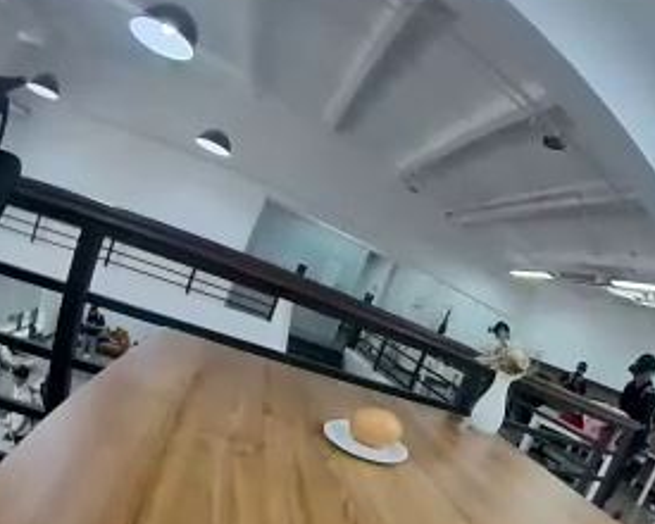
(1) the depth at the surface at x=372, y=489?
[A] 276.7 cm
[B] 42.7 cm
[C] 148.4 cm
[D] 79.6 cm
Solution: B
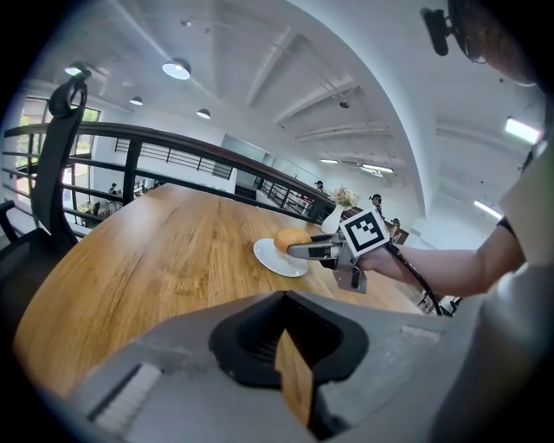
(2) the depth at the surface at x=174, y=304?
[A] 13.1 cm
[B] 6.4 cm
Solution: A
